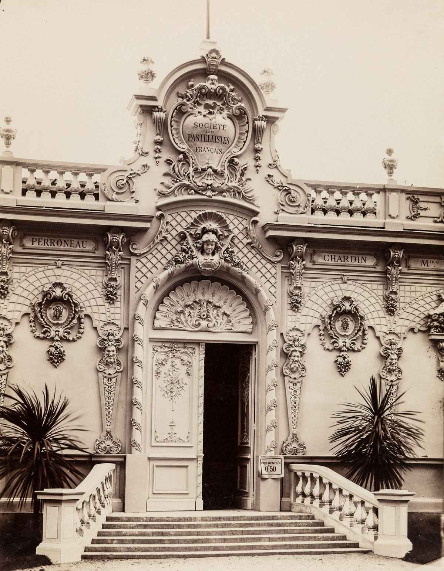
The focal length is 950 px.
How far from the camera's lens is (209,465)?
17.7 m

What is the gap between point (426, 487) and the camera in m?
15.9

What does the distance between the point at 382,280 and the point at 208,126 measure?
4.01m

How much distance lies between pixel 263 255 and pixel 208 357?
2.93 meters

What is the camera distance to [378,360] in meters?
16.2

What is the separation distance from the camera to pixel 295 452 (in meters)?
15.5

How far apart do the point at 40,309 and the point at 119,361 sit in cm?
149

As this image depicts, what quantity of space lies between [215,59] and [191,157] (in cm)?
165

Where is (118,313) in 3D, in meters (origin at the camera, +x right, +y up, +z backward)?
(-1.67, -0.45, -15.24)

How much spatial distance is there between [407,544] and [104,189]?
715cm

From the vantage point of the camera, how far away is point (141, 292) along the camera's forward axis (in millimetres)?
15258

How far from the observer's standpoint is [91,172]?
15.4 metres

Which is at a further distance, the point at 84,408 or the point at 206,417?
the point at 206,417

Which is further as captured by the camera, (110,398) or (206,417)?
(206,417)

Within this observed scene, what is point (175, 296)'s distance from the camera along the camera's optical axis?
15672 millimetres

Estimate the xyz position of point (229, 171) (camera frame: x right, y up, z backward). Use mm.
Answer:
(127, 1915, -15875)

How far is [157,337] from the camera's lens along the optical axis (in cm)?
1543

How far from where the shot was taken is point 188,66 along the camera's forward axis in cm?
1560

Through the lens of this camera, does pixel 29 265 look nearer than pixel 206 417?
Yes

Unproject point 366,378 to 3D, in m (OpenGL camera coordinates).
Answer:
(2.45, -1.57, -16.06)

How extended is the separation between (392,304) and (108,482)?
5.70 meters
